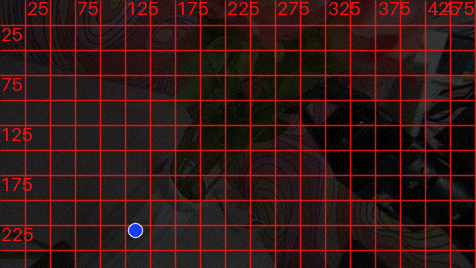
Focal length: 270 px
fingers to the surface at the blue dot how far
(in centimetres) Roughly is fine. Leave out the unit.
27

